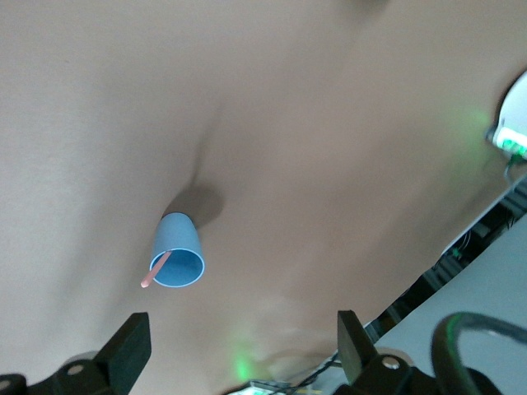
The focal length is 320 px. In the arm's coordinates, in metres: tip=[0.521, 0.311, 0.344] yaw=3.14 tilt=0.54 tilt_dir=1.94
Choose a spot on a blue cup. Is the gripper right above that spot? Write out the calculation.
Blue cup: at (176, 234)
Where the gripper would land: (201, 102)
Gap right in the image ≈ -0.061 m
Gap up in the image ≈ -0.166 m
Image right, in the arm's axes = (cos(yaw), sin(yaw)) = (cos(3.14), sin(3.14)) = (-1.000, 0.002)
Image up, in the arm's axes = (-sin(yaw), cos(yaw)) = (-0.002, -1.000)
Move = gap right × image right + gap up × image up = -0.061 × (-1.000, 0.002) + (-0.166) × (-0.002, -1.000) = (0.061, 0.166) m
Target = tip + move = (0.521, 0.311) + (0.061, 0.166) = (0.582, 0.477) m
Distance to move = √(0.061² + 0.166²) = 0.177 m
Lined up (within 0.02 m)? 0.177 ≥ 0.02, so no
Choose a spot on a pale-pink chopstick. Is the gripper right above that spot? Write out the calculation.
Pale-pink chopstick: at (152, 273)
Where the gripper would land: (201, 102)
Gap right in the image ≈ -0.090 m
Gap up in the image ≈ -0.161 m
Image right, in the arm's axes = (cos(yaw), sin(yaw)) = (cos(3.14), sin(3.14)) = (-1.000, 0.002)
Image up, in the arm's axes = (-sin(yaw), cos(yaw)) = (-0.002, -1.000)
Move = gap right × image right + gap up × image up = -0.090 × (-1.000, 0.002) + (-0.161) × (-0.002, -1.000) = (0.090, 0.161) m
Target = tip + move = (0.521, 0.311) + (0.090, 0.161) = (0.611, 0.472) m
Distance to move = √(0.090² + 0.161²) = 0.184 m
Lined up (within 0.02 m)? 0.184 ≥ 0.02, so no
